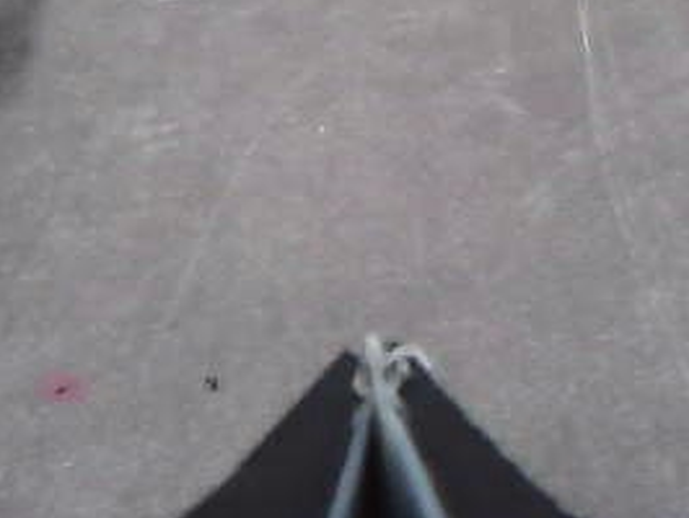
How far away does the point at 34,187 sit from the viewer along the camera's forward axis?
1.184 feet

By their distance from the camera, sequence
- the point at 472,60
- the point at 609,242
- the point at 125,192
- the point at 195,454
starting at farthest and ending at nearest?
the point at 472,60 > the point at 125,192 > the point at 609,242 > the point at 195,454

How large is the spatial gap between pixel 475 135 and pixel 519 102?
2.5 centimetres

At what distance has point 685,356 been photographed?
0.292 m

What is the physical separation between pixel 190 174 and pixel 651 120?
149 mm

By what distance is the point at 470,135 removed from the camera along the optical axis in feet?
1.219

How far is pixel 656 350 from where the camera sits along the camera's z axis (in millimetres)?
293

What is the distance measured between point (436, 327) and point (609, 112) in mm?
117

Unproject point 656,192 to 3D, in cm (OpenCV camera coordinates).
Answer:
(9.3, -2.0, 34.4)

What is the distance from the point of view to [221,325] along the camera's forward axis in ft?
1.012

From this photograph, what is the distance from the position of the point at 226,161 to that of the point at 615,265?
12.5 centimetres

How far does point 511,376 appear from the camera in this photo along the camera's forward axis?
11.40 inches

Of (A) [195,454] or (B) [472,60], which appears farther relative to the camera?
(B) [472,60]

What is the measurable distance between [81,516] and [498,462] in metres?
0.179

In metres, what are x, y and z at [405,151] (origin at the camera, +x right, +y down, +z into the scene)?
(0.019, -0.034, 0.367)

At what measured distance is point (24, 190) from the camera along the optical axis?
360 mm

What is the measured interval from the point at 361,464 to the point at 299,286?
209 millimetres

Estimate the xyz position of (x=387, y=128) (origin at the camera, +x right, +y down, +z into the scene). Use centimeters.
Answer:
(1.4, -4.2, 37.6)

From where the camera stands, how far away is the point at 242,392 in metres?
0.290

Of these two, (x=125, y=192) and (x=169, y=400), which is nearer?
(x=169, y=400)

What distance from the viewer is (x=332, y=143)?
0.371m

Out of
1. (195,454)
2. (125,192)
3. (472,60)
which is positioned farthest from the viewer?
(472,60)

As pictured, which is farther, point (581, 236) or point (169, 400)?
point (581, 236)
